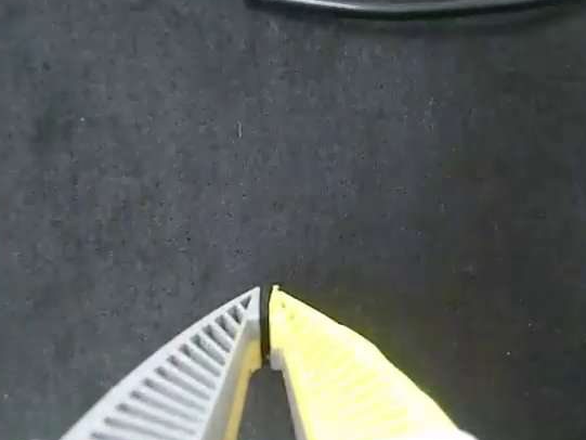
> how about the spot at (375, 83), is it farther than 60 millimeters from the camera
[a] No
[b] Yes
[b]
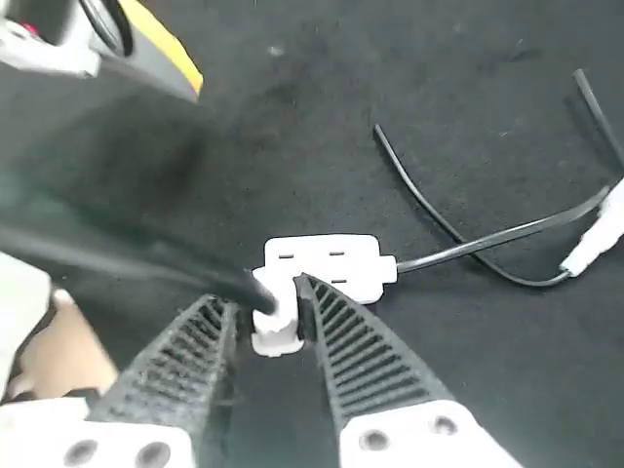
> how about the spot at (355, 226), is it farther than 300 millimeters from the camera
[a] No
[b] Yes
[a]
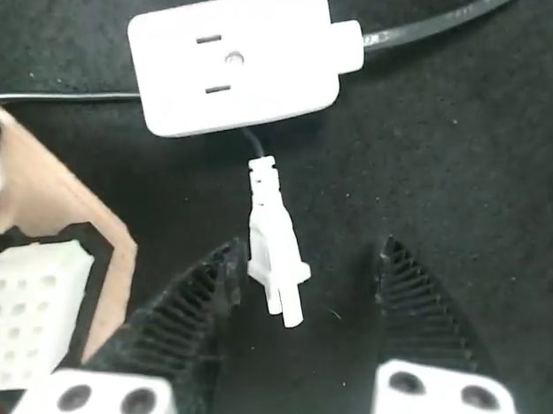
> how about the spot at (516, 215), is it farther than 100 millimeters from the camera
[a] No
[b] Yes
[b]
